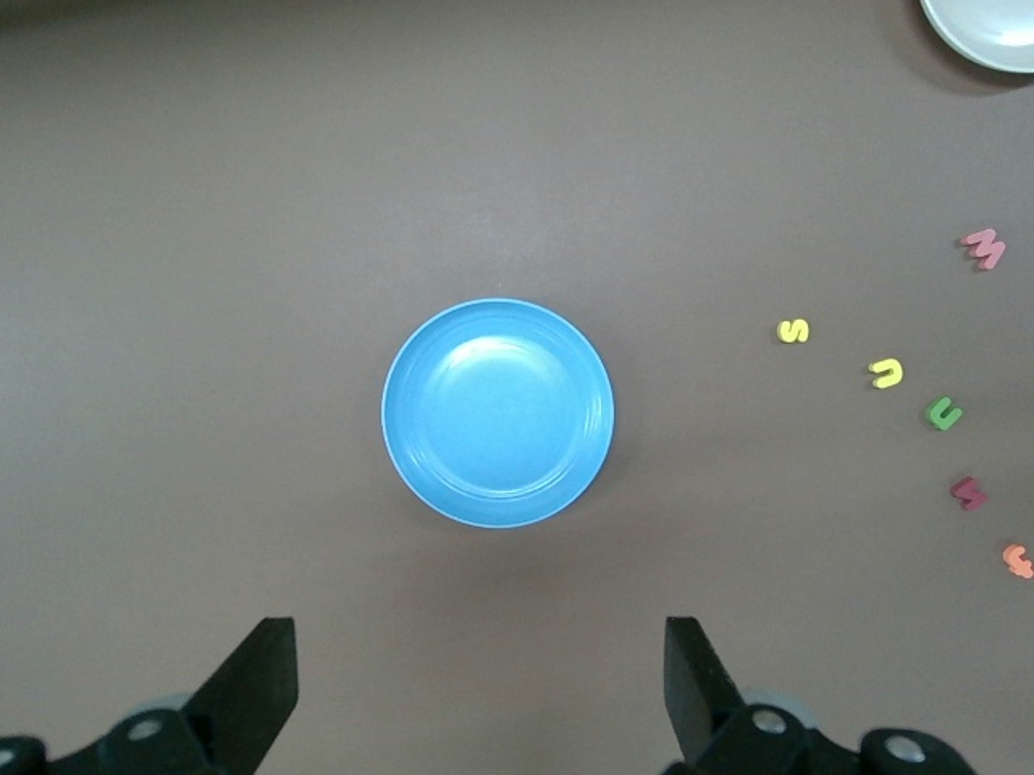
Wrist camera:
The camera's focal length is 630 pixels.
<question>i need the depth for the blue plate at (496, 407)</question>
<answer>about 55.0 centimetres</answer>
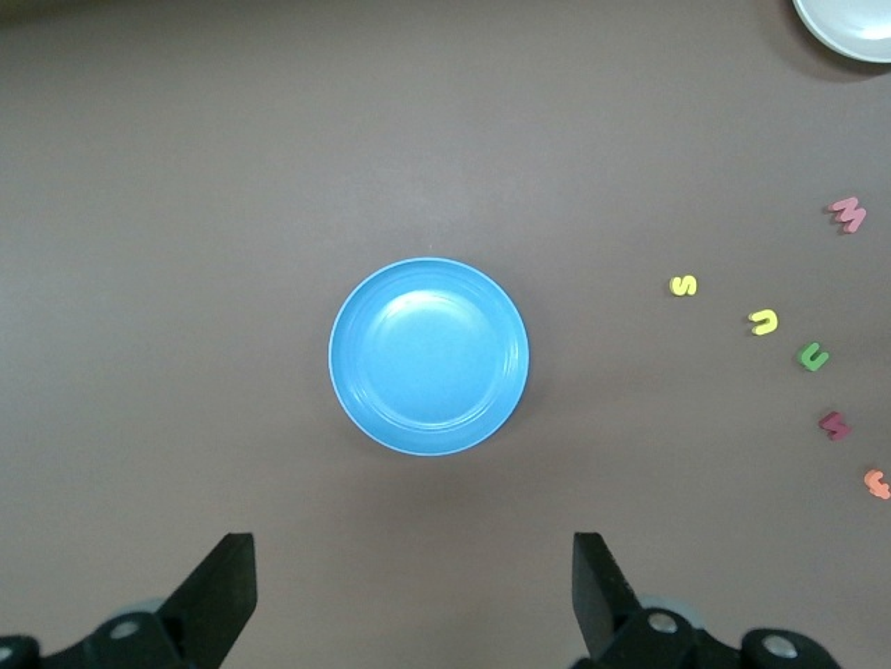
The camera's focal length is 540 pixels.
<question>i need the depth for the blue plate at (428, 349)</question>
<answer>about 55.0 centimetres</answer>
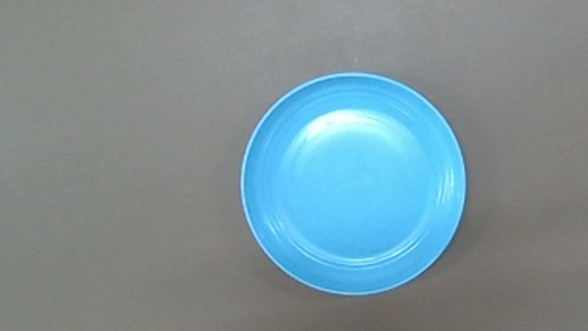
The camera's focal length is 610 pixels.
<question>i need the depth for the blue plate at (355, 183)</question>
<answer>about 55.0 centimetres</answer>
